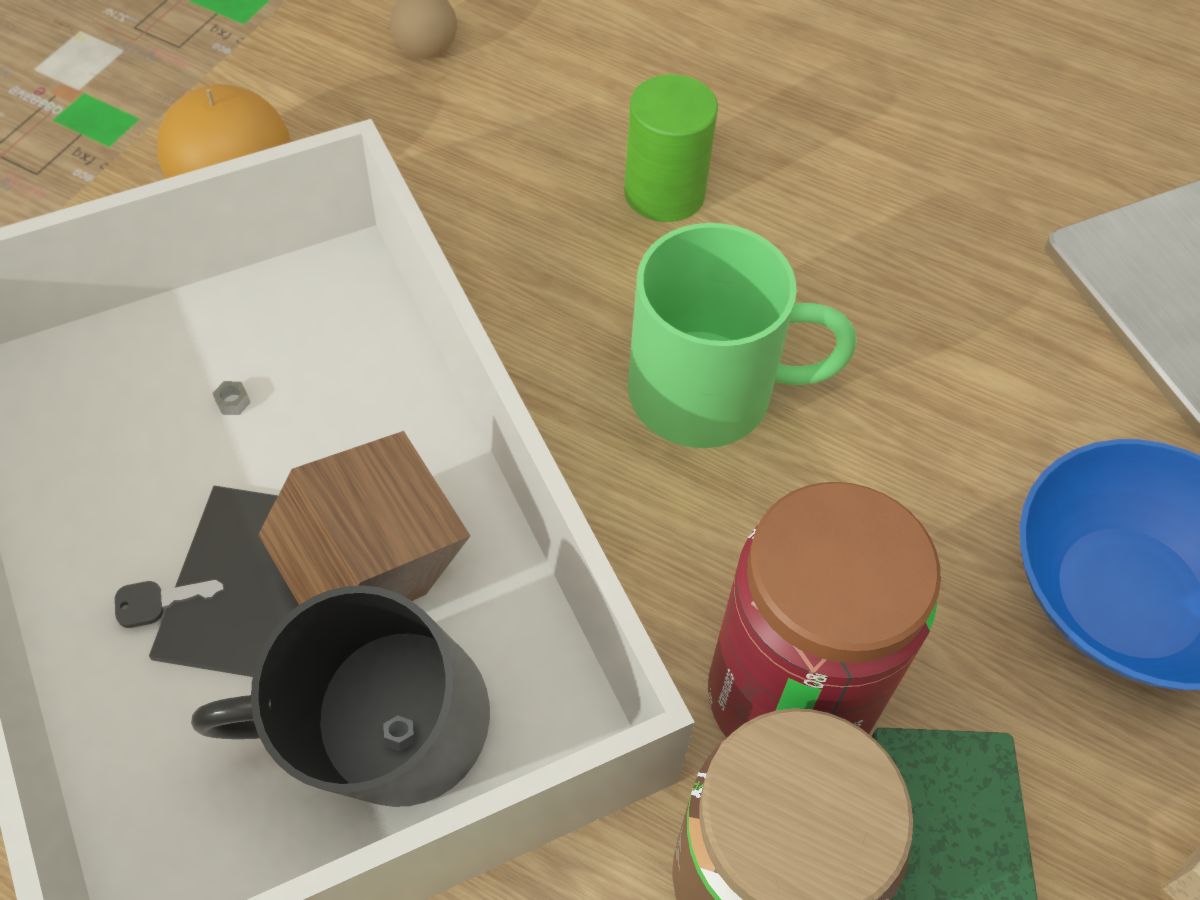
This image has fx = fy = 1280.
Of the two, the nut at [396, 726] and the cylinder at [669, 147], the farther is the cylinder.
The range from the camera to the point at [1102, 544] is 653 millimeters.
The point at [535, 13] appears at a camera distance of 866 millimeters.
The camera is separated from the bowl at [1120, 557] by 649 millimeters.
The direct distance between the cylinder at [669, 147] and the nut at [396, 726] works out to 351 millimeters.
